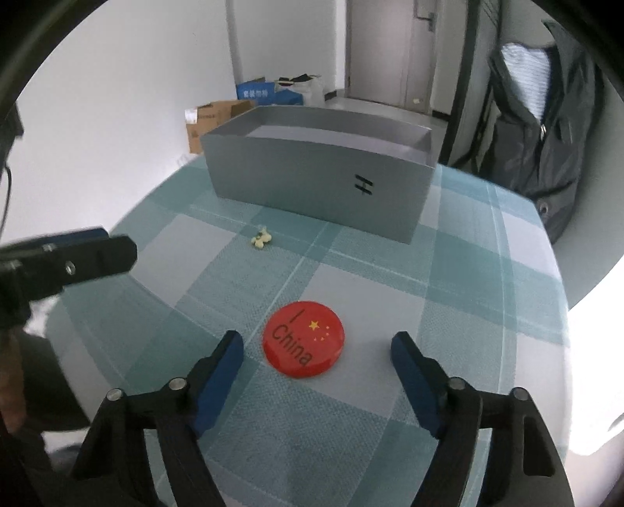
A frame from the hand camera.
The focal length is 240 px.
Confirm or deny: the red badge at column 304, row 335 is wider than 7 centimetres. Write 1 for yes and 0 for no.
0
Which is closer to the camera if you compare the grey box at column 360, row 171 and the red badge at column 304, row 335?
the red badge
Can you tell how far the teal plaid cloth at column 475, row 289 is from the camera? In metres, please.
0.140 metres
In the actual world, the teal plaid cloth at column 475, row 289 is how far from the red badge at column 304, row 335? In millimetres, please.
119 millimetres
